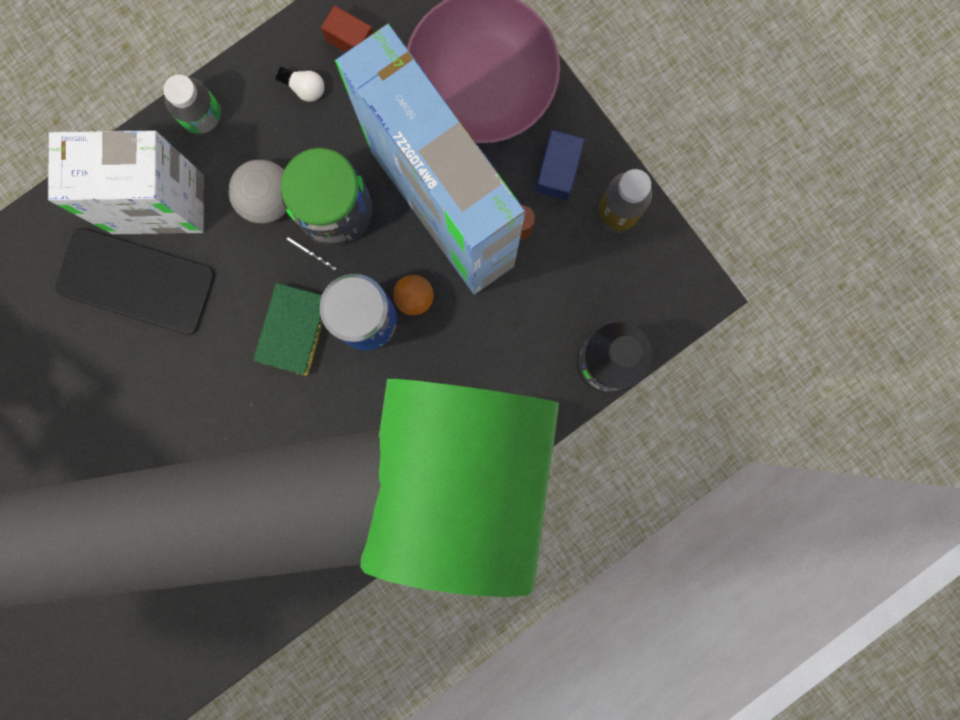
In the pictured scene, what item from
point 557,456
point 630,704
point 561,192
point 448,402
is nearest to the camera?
point 448,402

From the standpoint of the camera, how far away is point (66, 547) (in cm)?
51.4

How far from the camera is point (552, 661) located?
1.393 metres

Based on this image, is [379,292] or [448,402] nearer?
[448,402]

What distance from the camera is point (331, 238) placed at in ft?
3.526

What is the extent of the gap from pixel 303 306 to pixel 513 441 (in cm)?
69.0

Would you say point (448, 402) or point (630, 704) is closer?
point (448, 402)

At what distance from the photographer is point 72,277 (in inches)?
43.96

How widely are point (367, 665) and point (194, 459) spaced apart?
0.710 meters

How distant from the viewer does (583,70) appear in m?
1.756

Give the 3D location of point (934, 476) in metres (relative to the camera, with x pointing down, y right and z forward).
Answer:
(0.193, 0.752, 1.710)

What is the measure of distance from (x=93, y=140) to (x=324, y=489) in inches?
24.88

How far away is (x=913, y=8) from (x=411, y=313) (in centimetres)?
118.7

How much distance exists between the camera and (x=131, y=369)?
3.669ft

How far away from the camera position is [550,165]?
1095mm

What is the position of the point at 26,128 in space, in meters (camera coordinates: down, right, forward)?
(-0.392, -0.768, 1.751)

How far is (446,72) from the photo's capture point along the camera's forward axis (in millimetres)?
1136
